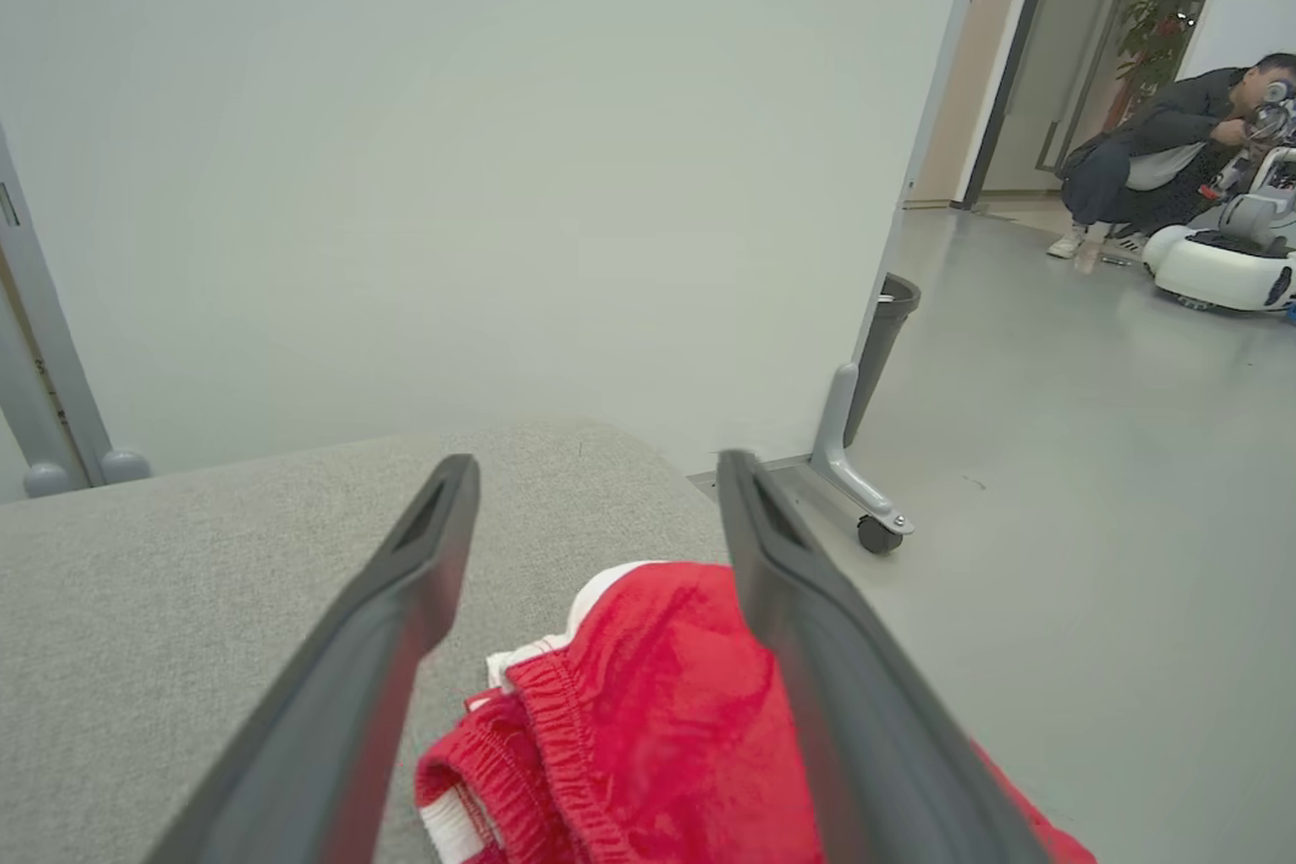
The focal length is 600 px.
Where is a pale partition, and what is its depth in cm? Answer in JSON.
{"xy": [408, 204], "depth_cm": 61.1}
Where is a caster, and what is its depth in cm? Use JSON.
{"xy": [871, 533], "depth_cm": 92.9}
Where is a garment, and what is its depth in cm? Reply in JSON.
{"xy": [654, 719], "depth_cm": 20.4}
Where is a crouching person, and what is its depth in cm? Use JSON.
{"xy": [1141, 155], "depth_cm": 246.3}
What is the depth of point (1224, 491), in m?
1.123
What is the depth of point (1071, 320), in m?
2.039
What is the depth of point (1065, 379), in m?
1.601
